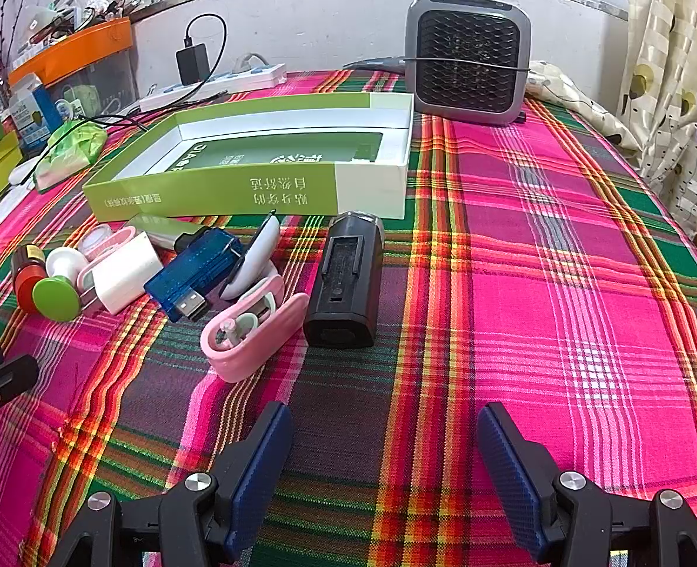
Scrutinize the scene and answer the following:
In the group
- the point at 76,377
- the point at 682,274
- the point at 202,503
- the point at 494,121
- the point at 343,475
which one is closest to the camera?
the point at 202,503

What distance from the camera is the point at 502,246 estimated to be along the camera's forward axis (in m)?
0.181

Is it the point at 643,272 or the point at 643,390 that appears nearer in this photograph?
the point at 643,390

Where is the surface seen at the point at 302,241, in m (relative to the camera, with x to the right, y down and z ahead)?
(-0.025, -0.023, 0.193)

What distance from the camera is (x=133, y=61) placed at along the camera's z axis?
0.597 metres

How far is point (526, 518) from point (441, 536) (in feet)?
0.121

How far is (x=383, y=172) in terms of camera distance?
0.182 metres

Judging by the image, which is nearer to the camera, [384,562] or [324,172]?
[384,562]

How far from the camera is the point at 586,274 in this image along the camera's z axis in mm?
163

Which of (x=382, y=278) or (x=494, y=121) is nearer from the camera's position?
(x=382, y=278)

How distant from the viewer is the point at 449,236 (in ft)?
0.613

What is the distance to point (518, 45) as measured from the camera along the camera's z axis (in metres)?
0.249

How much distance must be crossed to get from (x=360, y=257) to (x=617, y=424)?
4.99 inches

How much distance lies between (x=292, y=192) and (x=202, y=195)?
6.0 cm

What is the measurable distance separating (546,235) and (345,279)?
0.126 m

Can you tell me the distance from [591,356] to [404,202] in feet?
0.407

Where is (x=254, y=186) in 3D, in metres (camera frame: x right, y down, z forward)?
(-0.054, -0.056, 0.200)

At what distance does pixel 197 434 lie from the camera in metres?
0.118

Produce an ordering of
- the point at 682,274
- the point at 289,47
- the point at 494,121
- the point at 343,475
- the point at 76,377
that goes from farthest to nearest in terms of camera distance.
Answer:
the point at 289,47, the point at 494,121, the point at 682,274, the point at 76,377, the point at 343,475

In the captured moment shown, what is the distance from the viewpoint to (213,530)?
6.0cm

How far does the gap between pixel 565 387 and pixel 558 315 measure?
38 mm

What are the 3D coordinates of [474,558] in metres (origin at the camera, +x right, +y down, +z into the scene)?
(0.036, 0.082, 0.080)

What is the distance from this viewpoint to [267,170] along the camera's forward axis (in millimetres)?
190
